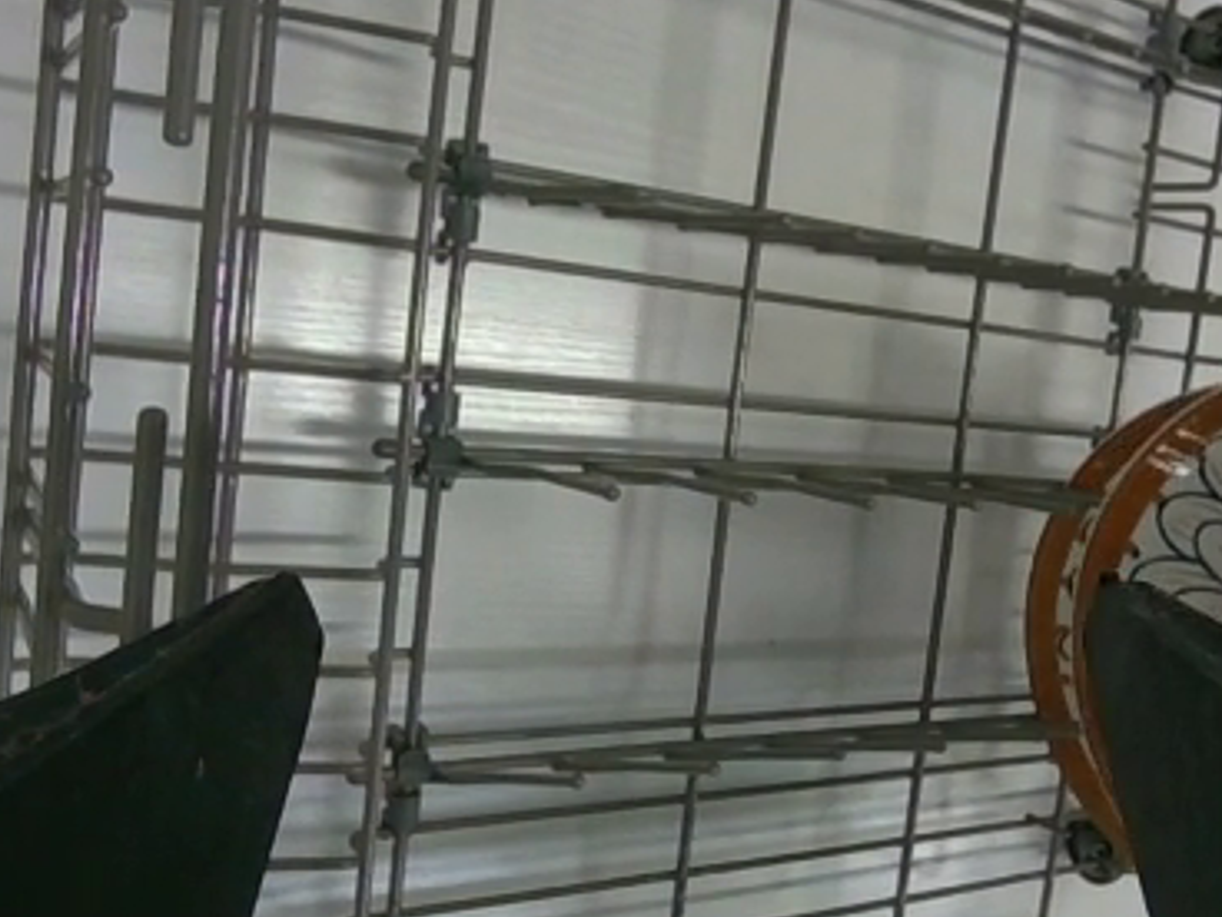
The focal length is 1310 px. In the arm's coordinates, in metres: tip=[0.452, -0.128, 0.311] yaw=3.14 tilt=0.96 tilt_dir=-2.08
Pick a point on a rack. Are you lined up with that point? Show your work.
Rack: at (675, 234)
Spot straight below the gripper: (177, 445)
Offset right in the image: about 0.171 m
Offset up in the image: about 0.068 m
Image right, in the arm's axes = (cos(yaw), sin(yaw)) = (cos(3.14), sin(3.14)) = (-1.000, 0.002)
Image up, in the arm's axes = (-sin(yaw), cos(yaw)) = (-0.002, -1.000)
Move = offset right * image right + offset up * image up = 0.171 * (-1.000, 0.002) + 0.068 * (-0.002, -1.000) = (-0.171, -0.068) m
New position = tip + move = (0.452, -0.128) + (-0.171, -0.068) = (0.281, -0.196) m
Length of the move = sqrt((-0.171)^2 + (-0.068)^2) = 0.184 m
Lined up (within 0.02 m)? 0.184 >= 0.02, so no
